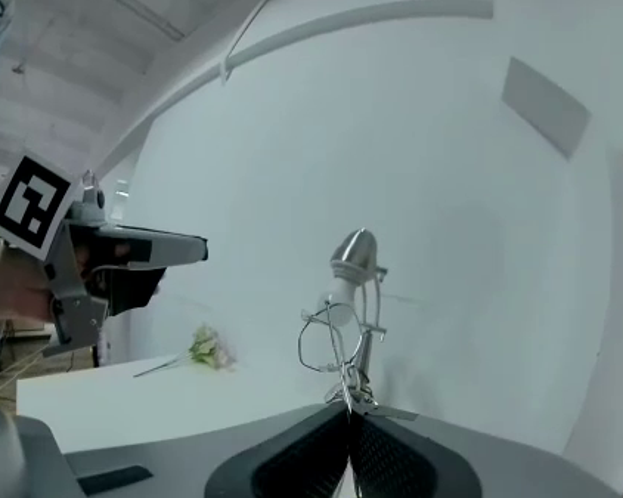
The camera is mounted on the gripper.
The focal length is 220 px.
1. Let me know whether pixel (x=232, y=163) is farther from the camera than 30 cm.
Yep
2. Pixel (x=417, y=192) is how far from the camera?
~48.3 cm
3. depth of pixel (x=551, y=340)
~26.1 cm
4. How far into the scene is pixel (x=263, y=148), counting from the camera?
~77.5 cm
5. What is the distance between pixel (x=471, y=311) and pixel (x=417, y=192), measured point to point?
~29.2 cm
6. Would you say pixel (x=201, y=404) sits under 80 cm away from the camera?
Yep
